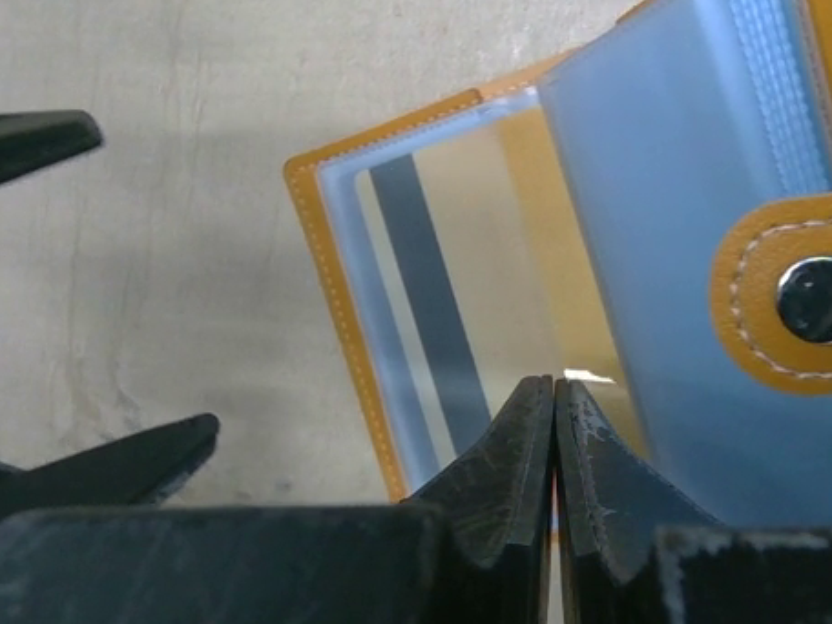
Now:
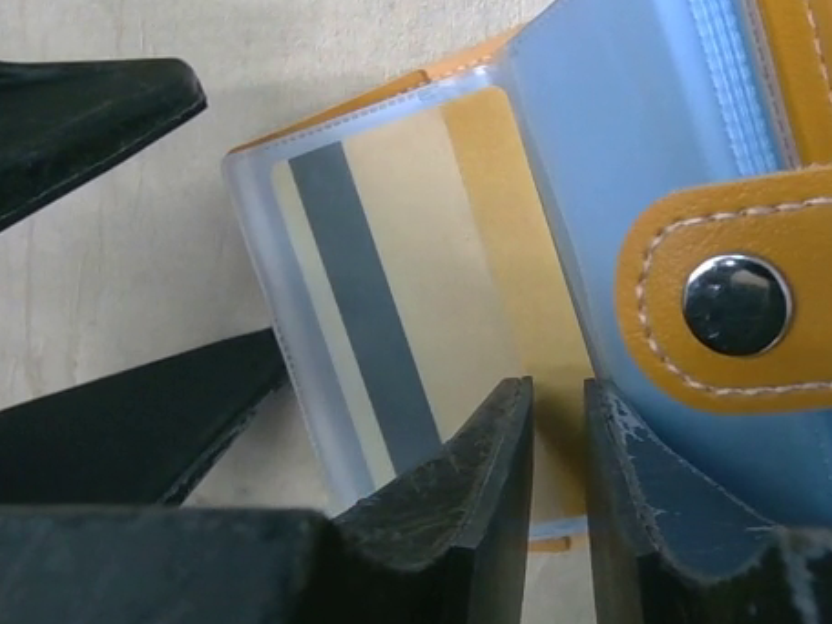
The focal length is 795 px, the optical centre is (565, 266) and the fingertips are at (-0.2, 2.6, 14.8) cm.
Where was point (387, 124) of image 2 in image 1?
[451, 137]
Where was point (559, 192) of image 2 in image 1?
[595, 207]
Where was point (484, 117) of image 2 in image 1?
[530, 135]
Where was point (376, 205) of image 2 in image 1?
[442, 211]
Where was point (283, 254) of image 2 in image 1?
[362, 254]
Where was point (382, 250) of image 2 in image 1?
[446, 254]
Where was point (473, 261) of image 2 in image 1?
[524, 267]
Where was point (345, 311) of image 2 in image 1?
[416, 308]
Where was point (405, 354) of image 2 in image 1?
[466, 352]
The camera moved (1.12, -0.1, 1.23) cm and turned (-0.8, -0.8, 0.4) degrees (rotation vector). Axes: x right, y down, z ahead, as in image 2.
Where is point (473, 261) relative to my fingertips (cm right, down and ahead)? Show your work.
Same point in image 1: (524, 267)
Lens distortion: small
Corrected for the turn = (524, 267) rotated by (0.8, 0.8, -0.4) degrees = (535, 256)
Disparity in x = 535 − 473 = 62 px
Pixels from centre = 535 − 565 = -30 px
Depth = (focal length × move right − pixels from centre × move ahead) ÷ disparity = (795 × 1.12 − (-30) × 1.23) ÷ 62 = (890.4 − (-36.9)) ÷ 62 = 927.3 ÷ 62 = 15.0 cm
Right of the camera = (x − centre x) × depth ÷ focal length = (473 − 565) × 15.0 ÷ 795 = -1.7 cm
Down from the camera = (y − centre y) × depth ÷ focal length = (261 − 266) × 15.0 ÷ 795 = -0.1 cm
From the fingertips = (right, down, depth) − fingertips = (-1.7, -0.1, 15.0) − (-0.2, 2.6, 14.8) = (-1.5, -2.7, 0.2) cm
If I closed now, would that point be between the fingertips? no
